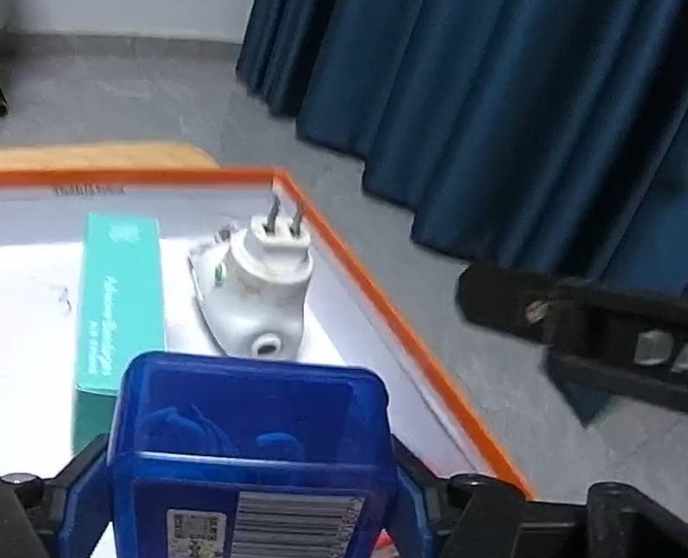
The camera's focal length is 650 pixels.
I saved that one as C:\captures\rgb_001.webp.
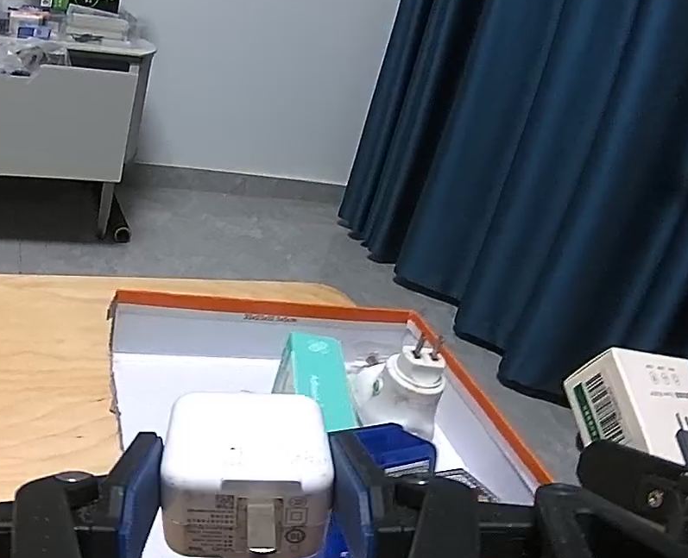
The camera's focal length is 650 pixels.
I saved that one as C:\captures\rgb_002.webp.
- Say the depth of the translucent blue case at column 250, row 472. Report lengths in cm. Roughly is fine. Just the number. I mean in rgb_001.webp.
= 11
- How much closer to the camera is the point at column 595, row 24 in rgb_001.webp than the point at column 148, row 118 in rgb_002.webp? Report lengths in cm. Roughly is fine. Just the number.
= 69
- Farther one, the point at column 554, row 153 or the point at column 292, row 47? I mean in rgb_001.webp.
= point at column 292, row 47
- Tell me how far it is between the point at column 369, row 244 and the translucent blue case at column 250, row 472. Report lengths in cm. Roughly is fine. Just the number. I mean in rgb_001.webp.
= 110
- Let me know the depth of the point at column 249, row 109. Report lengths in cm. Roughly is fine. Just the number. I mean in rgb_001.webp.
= 155
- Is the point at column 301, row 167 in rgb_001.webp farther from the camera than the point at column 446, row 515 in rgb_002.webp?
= Yes.
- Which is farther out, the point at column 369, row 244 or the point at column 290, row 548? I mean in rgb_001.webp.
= point at column 369, row 244
